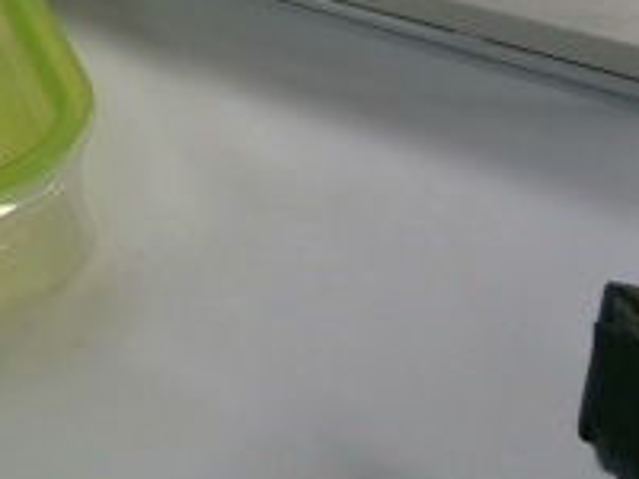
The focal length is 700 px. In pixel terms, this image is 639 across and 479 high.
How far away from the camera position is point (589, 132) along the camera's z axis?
197 mm

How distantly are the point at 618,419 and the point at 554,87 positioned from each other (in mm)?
138

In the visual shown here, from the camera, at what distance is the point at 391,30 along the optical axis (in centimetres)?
22.6

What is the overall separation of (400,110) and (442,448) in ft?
0.328

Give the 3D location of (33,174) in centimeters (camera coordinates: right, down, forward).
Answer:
(-5.4, -1.3, 12.5)

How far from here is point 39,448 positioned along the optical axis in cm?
14.3

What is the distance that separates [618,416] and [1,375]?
0.128 m

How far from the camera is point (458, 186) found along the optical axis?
0.187m

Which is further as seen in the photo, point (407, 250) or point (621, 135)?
point (621, 135)

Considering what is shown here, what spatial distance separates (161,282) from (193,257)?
1.1 centimetres

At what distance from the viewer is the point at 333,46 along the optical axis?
0.224m

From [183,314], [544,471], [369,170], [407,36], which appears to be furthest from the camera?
[407,36]

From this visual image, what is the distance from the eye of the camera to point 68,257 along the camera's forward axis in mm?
176

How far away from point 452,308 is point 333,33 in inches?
4.19

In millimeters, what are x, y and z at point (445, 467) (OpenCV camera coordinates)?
(24, 45, 141)

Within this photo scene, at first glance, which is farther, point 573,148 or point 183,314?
point 573,148

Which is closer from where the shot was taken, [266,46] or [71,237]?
[71,237]

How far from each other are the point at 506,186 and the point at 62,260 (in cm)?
11.6

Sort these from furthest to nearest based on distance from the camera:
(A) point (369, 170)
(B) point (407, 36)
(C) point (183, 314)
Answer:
(B) point (407, 36)
(A) point (369, 170)
(C) point (183, 314)

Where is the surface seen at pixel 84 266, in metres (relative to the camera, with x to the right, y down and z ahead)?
(-0.061, 0.007, 0.173)

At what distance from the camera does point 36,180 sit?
0.125 m

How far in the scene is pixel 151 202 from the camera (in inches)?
7.33

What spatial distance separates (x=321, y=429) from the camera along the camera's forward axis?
0.146 meters
